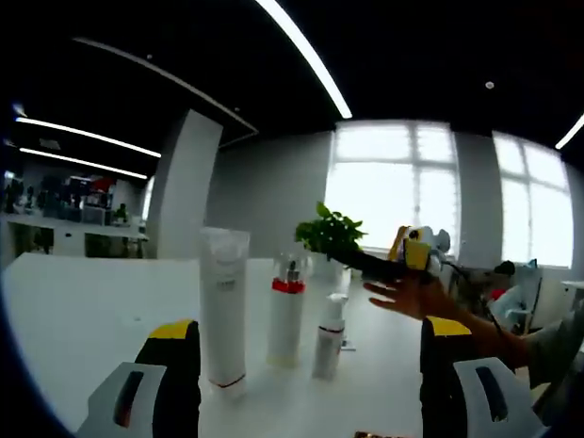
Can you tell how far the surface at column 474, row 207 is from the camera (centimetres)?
154.1 cm
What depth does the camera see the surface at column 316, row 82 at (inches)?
80.4 in
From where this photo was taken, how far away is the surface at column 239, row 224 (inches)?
123.3 in
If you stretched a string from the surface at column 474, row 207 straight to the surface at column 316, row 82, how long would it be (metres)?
2.387 m
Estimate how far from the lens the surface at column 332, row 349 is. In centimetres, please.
20.7 cm
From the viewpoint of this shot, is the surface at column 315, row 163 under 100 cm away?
no
